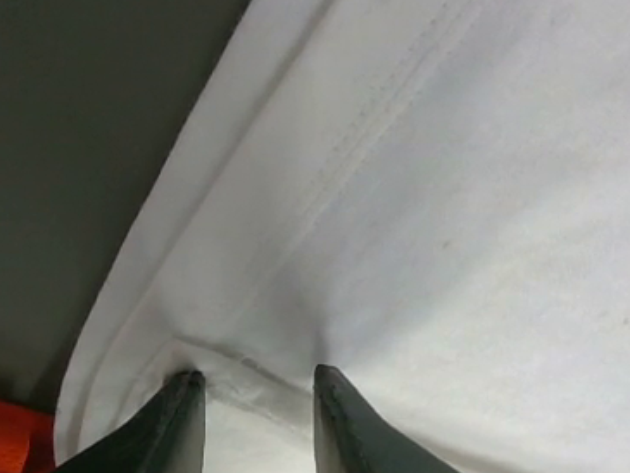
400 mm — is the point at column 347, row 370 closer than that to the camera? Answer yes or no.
Yes.

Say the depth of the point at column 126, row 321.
Roughly 132 mm.

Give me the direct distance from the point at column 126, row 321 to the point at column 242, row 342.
Roughly 25 mm.

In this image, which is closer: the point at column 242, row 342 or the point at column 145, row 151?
The point at column 145, row 151.

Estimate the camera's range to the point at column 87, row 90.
Roughly 103 mm.

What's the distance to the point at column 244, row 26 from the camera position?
Roughly 102 mm.

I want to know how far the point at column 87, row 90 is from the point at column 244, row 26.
Roughly 26 mm.

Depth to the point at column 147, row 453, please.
Roughly 91 mm.

